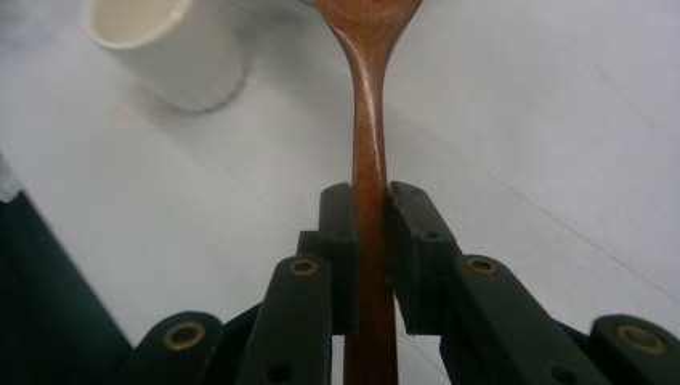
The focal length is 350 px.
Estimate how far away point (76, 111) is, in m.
0.257
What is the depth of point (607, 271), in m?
0.164
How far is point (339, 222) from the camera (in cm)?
8.3
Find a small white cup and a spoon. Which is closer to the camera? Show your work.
Small white cup: pixel (164, 48), depth ≈ 17.6 cm
Spoon: pixel (369, 103), depth ≈ 11.7 cm
Compare the depths: 11.7 < 17.6
Closer to the camera: spoon
